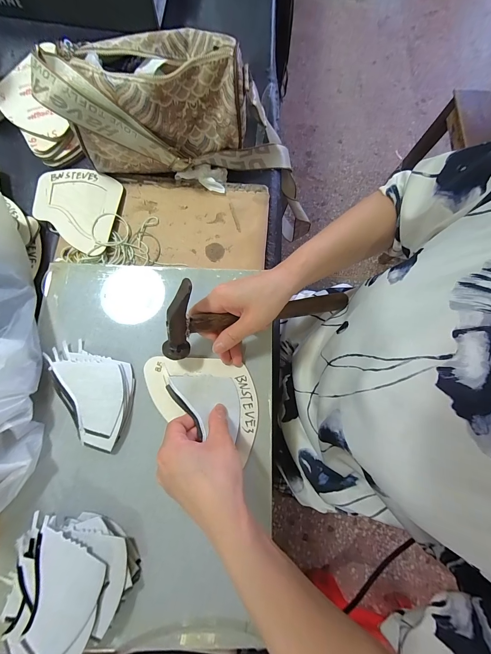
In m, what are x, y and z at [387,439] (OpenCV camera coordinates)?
(0.114, 0.089, 0.226)

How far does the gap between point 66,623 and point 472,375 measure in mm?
393

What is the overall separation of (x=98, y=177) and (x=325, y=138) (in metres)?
1.27

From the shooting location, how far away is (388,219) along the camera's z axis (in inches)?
12.42

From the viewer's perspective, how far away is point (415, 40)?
4.771ft

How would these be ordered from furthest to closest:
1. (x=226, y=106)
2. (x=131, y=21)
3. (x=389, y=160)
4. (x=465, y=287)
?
(x=389, y=160)
(x=131, y=21)
(x=226, y=106)
(x=465, y=287)

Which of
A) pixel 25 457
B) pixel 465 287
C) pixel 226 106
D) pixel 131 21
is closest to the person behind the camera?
pixel 465 287

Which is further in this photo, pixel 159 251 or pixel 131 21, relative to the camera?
pixel 131 21

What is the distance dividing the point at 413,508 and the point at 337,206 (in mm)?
1241

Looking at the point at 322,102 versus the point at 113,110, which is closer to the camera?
the point at 113,110

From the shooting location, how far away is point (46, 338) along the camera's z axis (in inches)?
13.15

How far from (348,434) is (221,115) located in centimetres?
40.3

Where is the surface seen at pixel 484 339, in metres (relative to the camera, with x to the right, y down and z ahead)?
(0.161, 0.007, 0.186)

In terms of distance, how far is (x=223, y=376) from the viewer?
1.091 ft

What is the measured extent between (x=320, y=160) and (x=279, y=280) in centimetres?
125.2

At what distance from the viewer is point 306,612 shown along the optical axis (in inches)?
8.49

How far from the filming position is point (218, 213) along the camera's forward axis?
0.39 meters

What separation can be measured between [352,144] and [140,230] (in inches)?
51.92

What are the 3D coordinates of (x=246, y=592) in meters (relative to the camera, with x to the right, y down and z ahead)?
(0.001, 0.195, 0.215)

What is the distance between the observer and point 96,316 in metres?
0.34

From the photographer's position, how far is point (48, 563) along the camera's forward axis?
26.7cm

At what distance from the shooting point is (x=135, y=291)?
13.85 inches

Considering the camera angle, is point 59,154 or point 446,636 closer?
point 446,636
